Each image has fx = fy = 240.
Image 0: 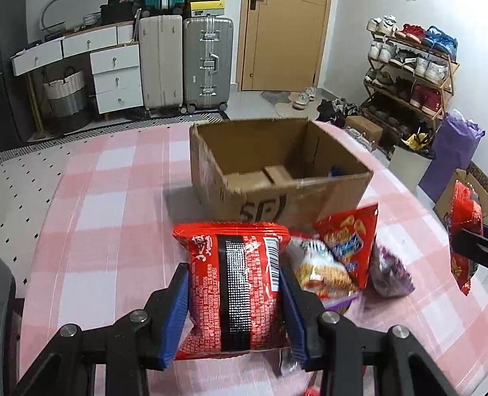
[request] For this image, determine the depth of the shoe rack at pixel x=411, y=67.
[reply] roughly 1228 mm
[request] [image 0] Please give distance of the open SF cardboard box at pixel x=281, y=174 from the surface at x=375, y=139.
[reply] roughly 1585 mm
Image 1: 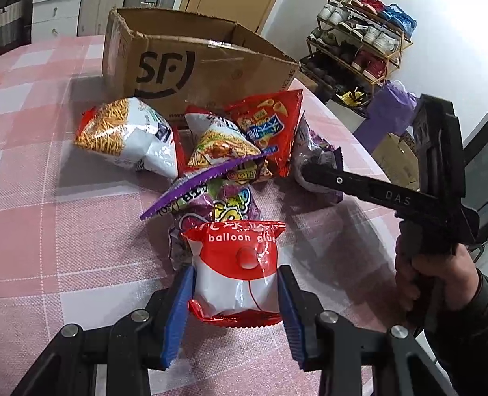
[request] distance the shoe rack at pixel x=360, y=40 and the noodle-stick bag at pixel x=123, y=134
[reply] roughly 1863 mm
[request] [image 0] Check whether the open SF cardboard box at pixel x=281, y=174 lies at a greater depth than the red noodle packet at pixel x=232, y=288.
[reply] yes
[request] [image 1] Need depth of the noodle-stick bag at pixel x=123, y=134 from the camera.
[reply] roughly 157 mm
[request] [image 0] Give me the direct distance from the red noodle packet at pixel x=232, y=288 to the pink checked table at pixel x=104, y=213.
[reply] roughly 303 mm
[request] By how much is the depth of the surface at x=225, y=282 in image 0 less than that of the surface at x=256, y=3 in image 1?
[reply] 1992 mm
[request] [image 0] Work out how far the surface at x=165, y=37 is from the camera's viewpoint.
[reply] roughly 1444 mm
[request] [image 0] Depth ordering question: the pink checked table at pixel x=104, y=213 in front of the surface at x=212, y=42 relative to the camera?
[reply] yes
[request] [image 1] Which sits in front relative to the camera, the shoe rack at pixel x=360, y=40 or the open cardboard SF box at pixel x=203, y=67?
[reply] the open cardboard SF box
